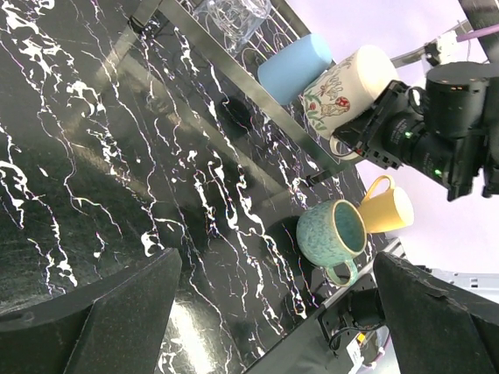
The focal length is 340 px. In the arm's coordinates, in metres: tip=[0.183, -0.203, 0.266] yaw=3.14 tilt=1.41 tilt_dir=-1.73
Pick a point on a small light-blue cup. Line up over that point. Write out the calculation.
Small light-blue cup: pixel (291, 70)
Going straight down, the gripper lands at: (82, 325)
Error right in the image ≈ 0.160 m
Error up in the image ≈ 0.382 m
Image right, in the arm's axes = (cos(yaw), sin(yaw)) = (cos(3.14), sin(3.14)) = (-1.000, 0.002)
Image up, in the arm's axes = (-sin(yaw), cos(yaw)) = (-0.002, -1.000)
Move = error right * image right + error up * image up = 0.160 * (-1.000, 0.002) + 0.382 * (-0.002, -1.000) = (-0.161, -0.382) m
Target = tip + move = (0.183, -0.203) + (-0.161, -0.382) = (0.022, -0.585) m
Distance to move = sqrt((-0.161)^2 + (-0.382)^2) = 0.415 m
Lined up before the move (within 0.02 m)? 0.415 >= 0.02, so no
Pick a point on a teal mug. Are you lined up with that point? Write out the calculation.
Teal mug: pixel (331, 229)
Going straight down, the gripper lands at: (82, 325)
Error right in the image ≈ 0.283 m
Error up in the image ≈ 0.166 m
Image right, in the arm's axes = (cos(yaw), sin(yaw)) = (cos(3.14), sin(3.14)) = (-1.000, 0.002)
Image up, in the arm's axes = (-sin(yaw), cos(yaw)) = (-0.002, -1.000)
Move = error right * image right + error up * image up = 0.283 * (-1.000, 0.002) + 0.166 * (-0.002, -1.000) = (-0.283, -0.165) m
Target = tip + move = (0.183, -0.203) + (-0.283, -0.165) = (-0.100, -0.368) m
Distance to move = sqrt((-0.283)^2 + (-0.165)^2) = 0.328 m
Lined up (within 0.02 m)? 0.328 >= 0.02, so no
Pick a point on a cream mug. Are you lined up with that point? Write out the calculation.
Cream mug: pixel (343, 92)
Going straight down, the gripper lands at: (82, 325)
Error right in the image ≈ 0.197 m
Error up in the image ≈ 0.313 m
Image right, in the arm's axes = (cos(yaw), sin(yaw)) = (cos(3.14), sin(3.14)) = (-1.000, 0.002)
Image up, in the arm's axes = (-sin(yaw), cos(yaw)) = (-0.002, -1.000)
Move = error right * image right + error up * image up = 0.197 * (-1.000, 0.002) + 0.313 * (-0.002, -1.000) = (-0.198, -0.313) m
Target = tip + move = (0.183, -0.203) + (-0.198, -0.313) = (-0.015, -0.516) m
Distance to move = sqrt((-0.198)^2 + (-0.313)^2) = 0.370 m
Lined up (within 0.02 m)? 0.370 >= 0.02, so no
